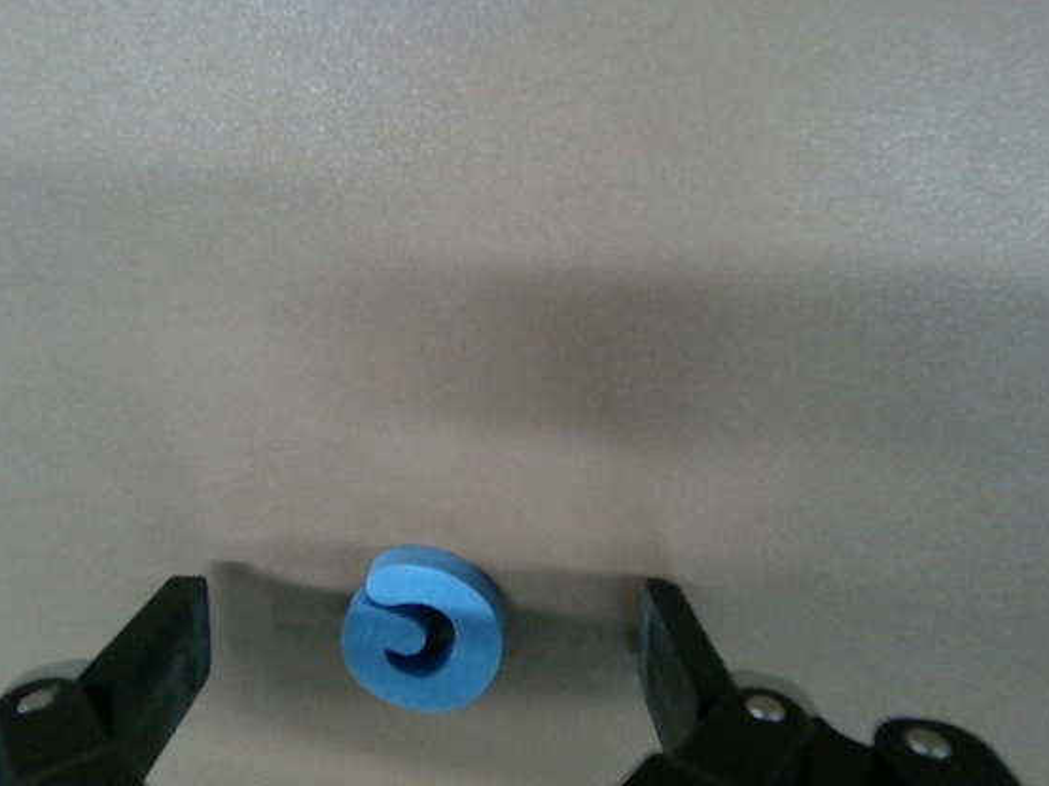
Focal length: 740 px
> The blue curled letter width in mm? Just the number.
32
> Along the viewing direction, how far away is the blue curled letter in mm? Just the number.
146
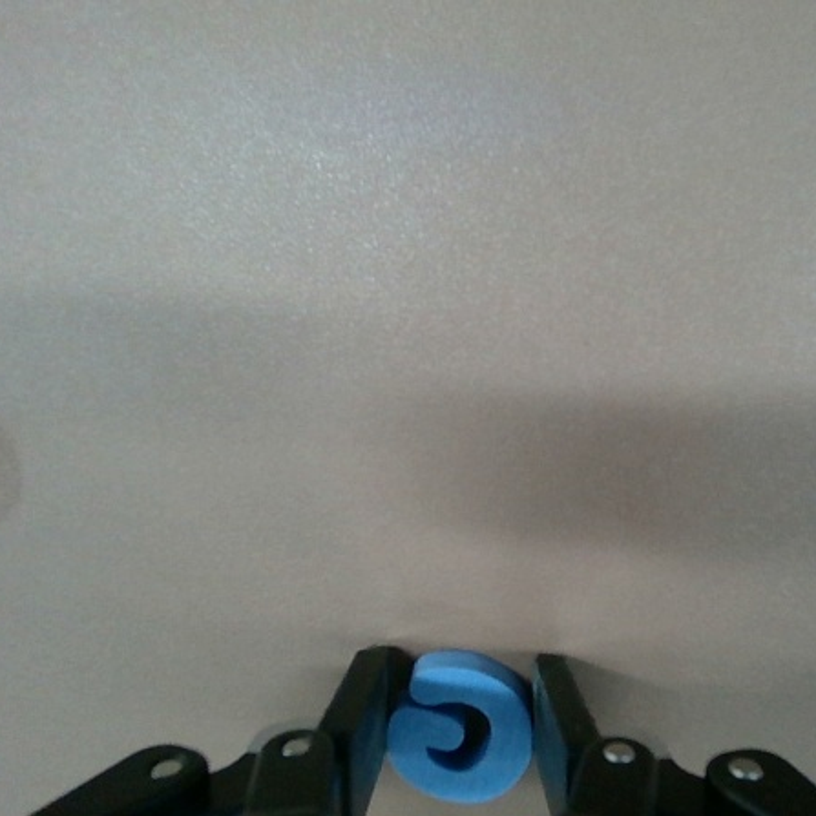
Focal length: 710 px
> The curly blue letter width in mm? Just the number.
29
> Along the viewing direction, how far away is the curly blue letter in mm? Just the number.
149
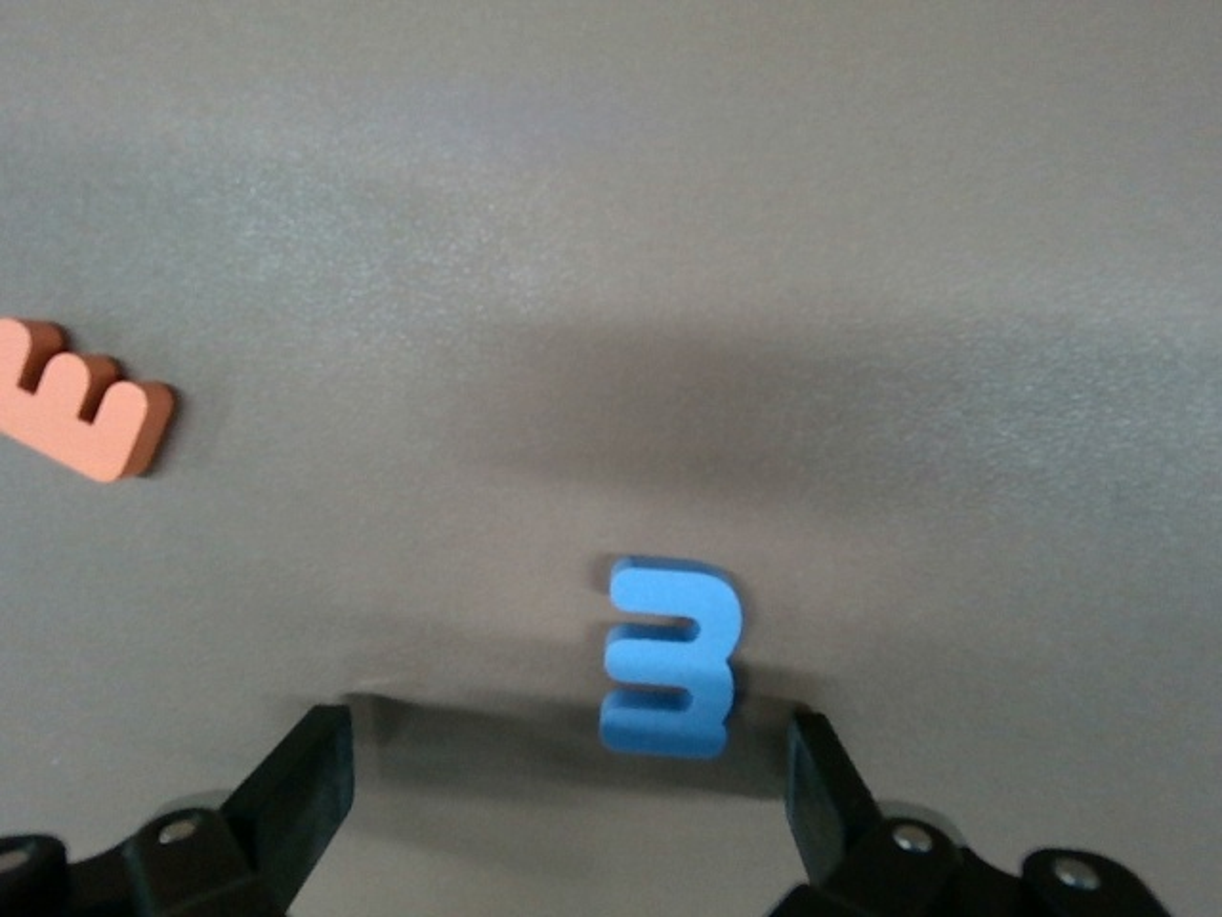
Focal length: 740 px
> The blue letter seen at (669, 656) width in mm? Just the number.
24
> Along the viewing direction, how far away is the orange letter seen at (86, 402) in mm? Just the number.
133
